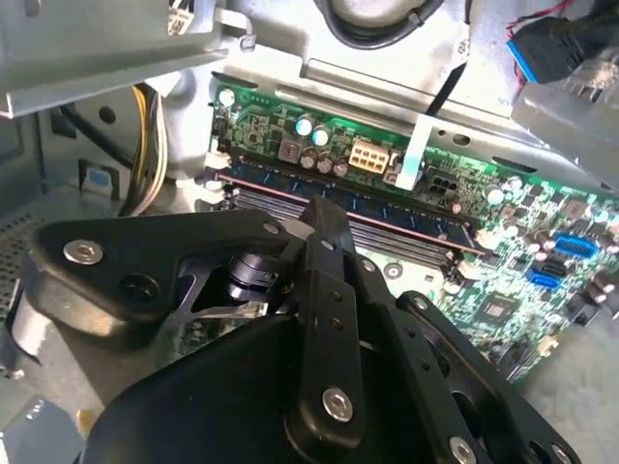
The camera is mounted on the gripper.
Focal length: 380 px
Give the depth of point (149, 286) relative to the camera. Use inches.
~3 in

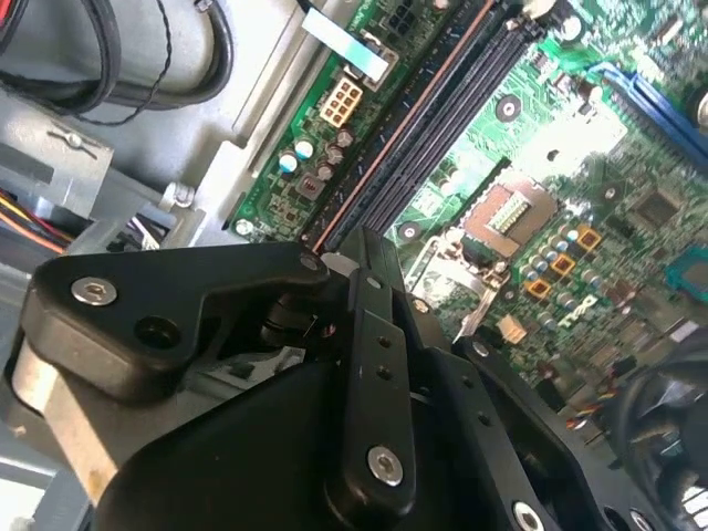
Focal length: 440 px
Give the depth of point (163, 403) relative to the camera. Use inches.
~3 in

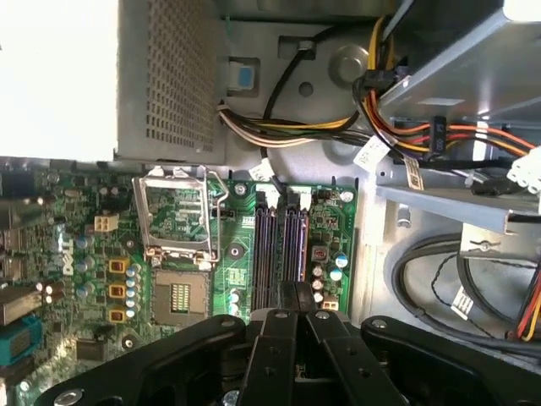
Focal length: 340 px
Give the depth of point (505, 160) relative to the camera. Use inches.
~8 in

